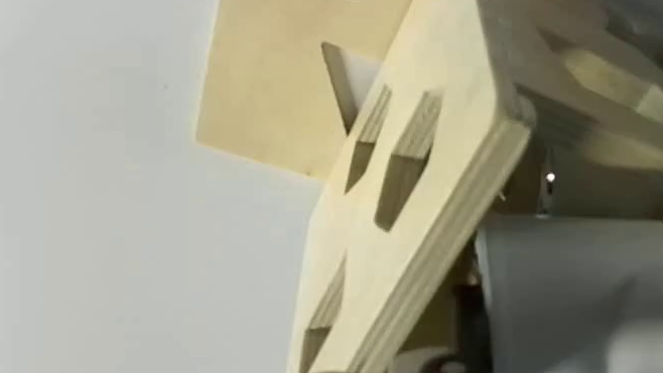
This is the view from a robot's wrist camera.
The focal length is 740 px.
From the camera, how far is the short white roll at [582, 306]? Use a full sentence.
The distance from the camera to the short white roll at [582, 306] is 5.9 in.

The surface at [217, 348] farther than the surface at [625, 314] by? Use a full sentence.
With the surface at [625, 314] set to zero depth, the surface at [217, 348] sits at 8.0 in.

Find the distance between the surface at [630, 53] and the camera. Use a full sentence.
The surface at [630, 53] has a depth from the camera of 7.5 in.

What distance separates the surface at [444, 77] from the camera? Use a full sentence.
The z-distance from the camera to the surface at [444, 77] is 6.7 in.

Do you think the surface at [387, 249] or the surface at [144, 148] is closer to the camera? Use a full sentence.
Comparing the surface at [387, 249] and the surface at [144, 148], the smaller distance from the camera belongs to the surface at [387, 249].

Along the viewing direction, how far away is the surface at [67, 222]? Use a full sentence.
The surface at [67, 222] is at a depth of 12.5 in.

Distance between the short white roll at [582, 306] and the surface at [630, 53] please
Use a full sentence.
The short white roll at [582, 306] and the surface at [630, 53] are 3.1 in apart.

